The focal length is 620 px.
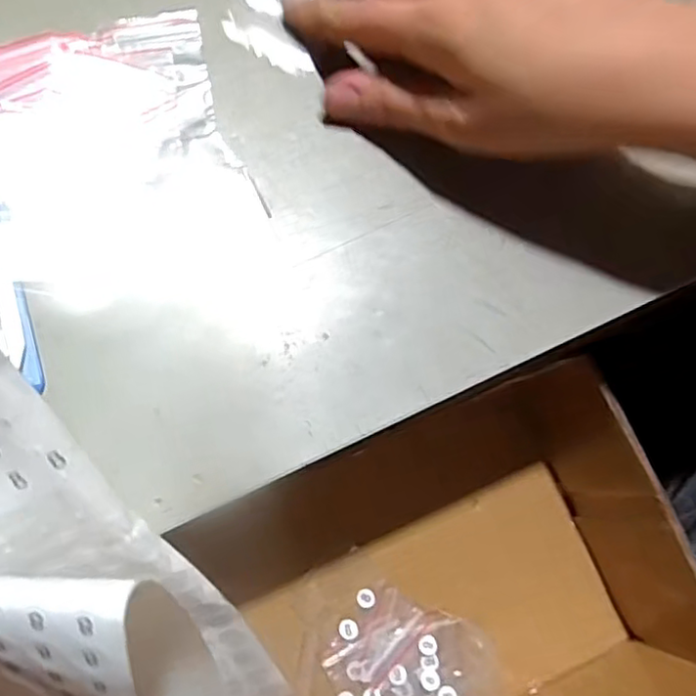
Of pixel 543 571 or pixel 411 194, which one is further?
pixel 543 571

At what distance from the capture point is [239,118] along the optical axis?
11.24 inches

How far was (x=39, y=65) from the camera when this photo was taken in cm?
26.0

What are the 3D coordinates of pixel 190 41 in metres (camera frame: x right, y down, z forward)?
(-0.079, -0.149, 0.292)

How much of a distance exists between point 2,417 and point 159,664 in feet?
0.421

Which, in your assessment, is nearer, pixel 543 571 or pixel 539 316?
pixel 539 316

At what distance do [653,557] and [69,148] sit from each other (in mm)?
354

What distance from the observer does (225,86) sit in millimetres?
289

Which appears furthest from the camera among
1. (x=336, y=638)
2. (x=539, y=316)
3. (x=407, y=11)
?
(x=336, y=638)

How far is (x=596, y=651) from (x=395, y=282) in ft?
0.837

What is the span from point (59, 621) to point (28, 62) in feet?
0.799

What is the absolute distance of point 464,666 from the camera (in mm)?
373

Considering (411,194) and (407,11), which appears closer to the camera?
(407,11)

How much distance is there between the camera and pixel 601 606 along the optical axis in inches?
15.89

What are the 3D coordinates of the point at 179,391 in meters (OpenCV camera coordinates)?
(-0.071, 0.018, 0.247)

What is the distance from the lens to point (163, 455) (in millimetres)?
239

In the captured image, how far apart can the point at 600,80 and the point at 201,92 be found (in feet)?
0.537

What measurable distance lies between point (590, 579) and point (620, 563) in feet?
0.077

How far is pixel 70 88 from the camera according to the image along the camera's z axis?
26.2 cm

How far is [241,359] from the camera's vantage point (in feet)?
0.836

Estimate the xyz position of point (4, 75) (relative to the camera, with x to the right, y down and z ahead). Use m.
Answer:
(-0.157, -0.124, 0.256)

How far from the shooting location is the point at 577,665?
38.4 cm

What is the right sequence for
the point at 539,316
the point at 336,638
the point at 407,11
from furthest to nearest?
the point at 336,638 > the point at 539,316 > the point at 407,11
